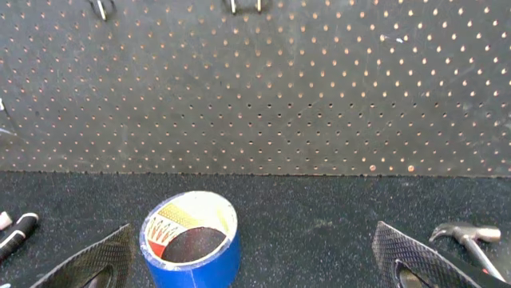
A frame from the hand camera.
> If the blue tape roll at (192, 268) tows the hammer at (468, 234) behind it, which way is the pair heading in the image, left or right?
Left
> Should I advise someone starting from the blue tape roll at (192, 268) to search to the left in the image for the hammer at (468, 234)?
No
